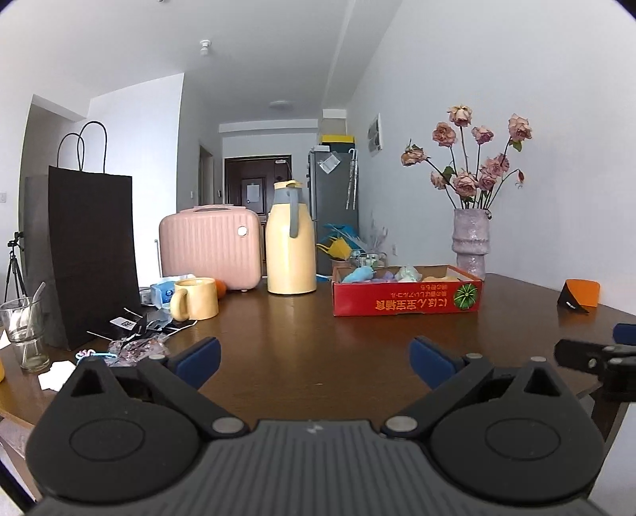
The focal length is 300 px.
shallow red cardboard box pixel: (x=405, y=301)
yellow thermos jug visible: Yes.
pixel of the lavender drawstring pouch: Not in the image.
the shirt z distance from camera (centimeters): No shirt visible.
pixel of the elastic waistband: No elastic waistband visible.
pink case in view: Yes.
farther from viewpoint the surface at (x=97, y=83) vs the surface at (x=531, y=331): surface at (x=97, y=83)
